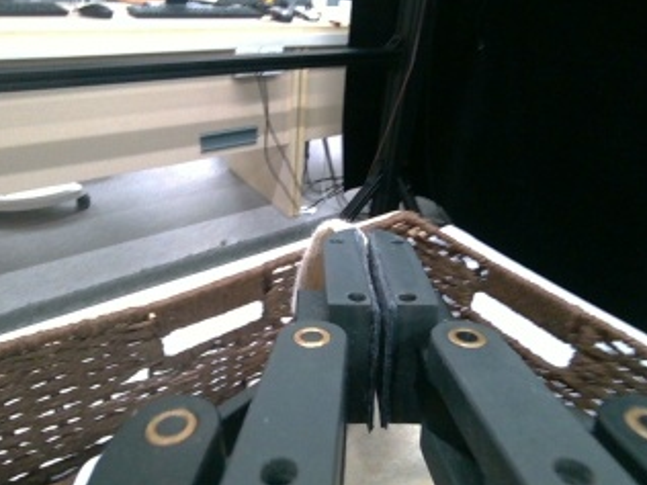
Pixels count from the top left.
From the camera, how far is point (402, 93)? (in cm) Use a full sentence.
Relative to the camera, point (402, 93) sits at a depth of 142.3 centimetres.
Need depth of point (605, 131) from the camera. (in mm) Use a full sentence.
The distance between the lens and point (605, 131) is 1108 millimetres.
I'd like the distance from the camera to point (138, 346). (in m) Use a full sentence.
Along the camera's viewing axis, point (138, 346) is 0.288 metres out.
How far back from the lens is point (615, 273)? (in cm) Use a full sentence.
In camera coordinates, point (615, 273) has a depth of 116.4 centimetres.
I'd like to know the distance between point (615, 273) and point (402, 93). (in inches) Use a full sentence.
The segment joining point (615, 273) and point (402, 93) has a length of 31.5 inches.
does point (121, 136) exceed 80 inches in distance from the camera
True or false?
False
